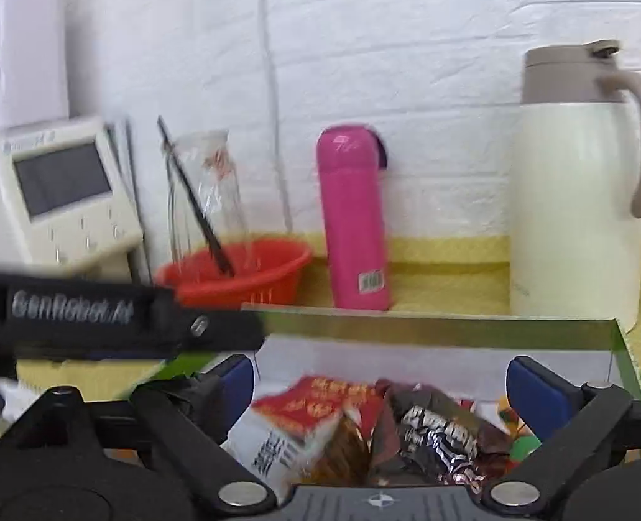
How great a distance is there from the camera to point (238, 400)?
12.0cm

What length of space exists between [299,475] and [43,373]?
1.241ft

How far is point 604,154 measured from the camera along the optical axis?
12.30 inches

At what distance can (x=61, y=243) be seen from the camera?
593 mm

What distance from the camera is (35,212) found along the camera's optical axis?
56.5 centimetres

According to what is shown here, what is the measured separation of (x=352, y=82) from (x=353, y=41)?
5.1cm

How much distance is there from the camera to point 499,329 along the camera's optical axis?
28.3cm

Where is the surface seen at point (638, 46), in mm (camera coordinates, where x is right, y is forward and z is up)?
(318, 353, 220)

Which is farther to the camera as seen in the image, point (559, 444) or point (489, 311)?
point (489, 311)

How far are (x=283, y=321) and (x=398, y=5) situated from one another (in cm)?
36.6

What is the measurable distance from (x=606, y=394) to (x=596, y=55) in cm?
33.3

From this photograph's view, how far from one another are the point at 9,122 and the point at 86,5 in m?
0.29

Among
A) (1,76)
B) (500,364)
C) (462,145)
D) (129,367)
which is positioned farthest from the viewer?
(1,76)

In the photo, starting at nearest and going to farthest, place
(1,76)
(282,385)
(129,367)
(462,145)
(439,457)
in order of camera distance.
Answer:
(439,457) → (282,385) → (129,367) → (462,145) → (1,76)

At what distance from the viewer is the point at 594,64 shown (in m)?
0.30

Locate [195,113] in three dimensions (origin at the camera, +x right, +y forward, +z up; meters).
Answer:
(-0.185, 0.632, 0.209)

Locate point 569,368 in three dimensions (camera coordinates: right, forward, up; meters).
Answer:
(0.162, 0.269, -0.074)

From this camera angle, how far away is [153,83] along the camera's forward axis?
65.5 cm

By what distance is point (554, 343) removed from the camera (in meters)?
0.27

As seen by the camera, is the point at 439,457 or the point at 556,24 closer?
the point at 439,457

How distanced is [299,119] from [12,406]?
466 millimetres

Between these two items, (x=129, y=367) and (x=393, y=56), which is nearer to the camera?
(x=129, y=367)

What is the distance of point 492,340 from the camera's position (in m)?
0.29
